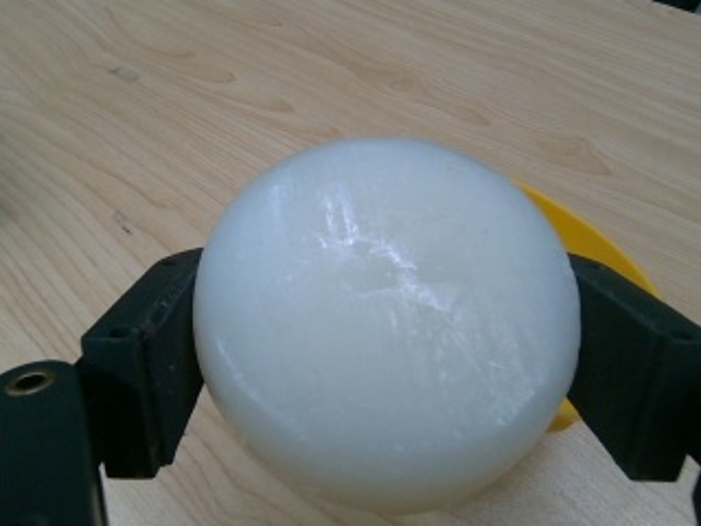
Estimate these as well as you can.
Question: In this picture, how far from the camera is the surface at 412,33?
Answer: approximately 31.9 centimeters

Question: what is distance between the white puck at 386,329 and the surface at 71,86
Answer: approximately 31.5 centimeters

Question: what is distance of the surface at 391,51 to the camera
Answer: approximately 30.8 centimeters

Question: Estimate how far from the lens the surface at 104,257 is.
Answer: approximately 22.2 centimeters

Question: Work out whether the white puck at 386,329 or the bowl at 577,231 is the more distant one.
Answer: the bowl

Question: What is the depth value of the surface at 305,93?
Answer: approximately 28.6 centimeters

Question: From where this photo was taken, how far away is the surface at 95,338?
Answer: approximately 6.6 centimeters

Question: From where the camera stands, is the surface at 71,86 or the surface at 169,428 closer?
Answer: the surface at 169,428

